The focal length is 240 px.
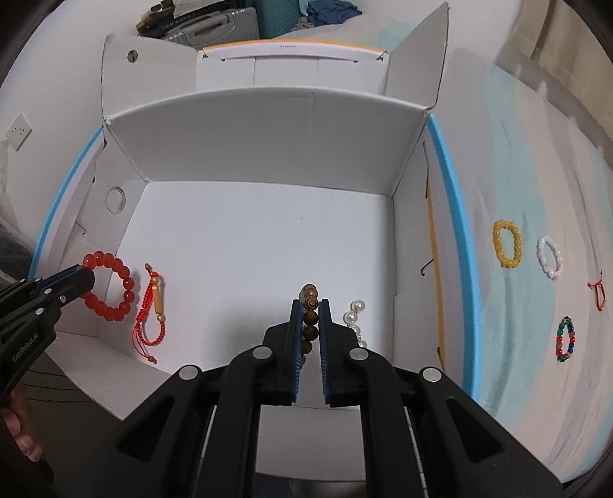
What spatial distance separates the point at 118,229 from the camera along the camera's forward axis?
0.221 meters

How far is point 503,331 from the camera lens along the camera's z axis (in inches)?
7.41

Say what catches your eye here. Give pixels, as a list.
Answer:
- red cord bracelet (151,317)
- yellow bracelet (507,243)
- brown wooden bead bracelet (310,306)
- pearl bracelet (354,317)

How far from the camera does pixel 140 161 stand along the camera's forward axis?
22.4cm

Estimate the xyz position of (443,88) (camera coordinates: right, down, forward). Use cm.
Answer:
(32.5, -40.5, 42.1)

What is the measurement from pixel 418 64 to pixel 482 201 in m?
0.196

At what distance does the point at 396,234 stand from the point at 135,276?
29.0 cm

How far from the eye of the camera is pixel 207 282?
0.698 feet

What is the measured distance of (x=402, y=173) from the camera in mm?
216

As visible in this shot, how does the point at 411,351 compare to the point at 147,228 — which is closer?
the point at 411,351

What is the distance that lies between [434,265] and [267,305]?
0.466 ft

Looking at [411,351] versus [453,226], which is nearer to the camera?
[453,226]

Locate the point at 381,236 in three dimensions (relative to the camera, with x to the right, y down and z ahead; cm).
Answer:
(6.9, -1.3, 23.2)

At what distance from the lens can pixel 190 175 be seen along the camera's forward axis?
251 mm

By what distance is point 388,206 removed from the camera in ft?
0.808

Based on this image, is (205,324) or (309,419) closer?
(309,419)

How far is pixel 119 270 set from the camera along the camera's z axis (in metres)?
0.166

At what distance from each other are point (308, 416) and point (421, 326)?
0.125 m
